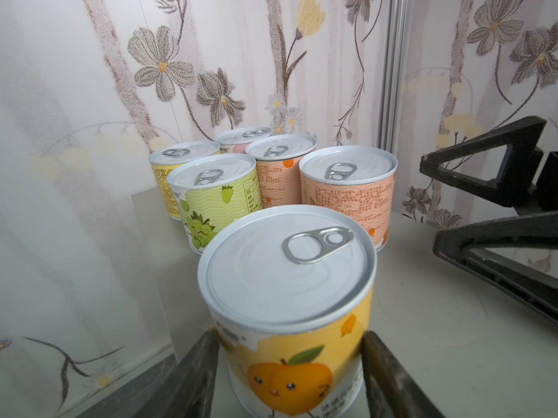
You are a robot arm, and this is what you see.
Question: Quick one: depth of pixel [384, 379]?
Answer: Roughly 6.9 cm.

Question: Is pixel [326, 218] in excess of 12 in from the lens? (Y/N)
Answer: N

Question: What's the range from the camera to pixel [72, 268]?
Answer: Depth: 41.4 cm.

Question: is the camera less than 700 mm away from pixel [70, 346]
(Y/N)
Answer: Y

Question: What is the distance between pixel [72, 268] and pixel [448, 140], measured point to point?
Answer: I get 87.8 cm.

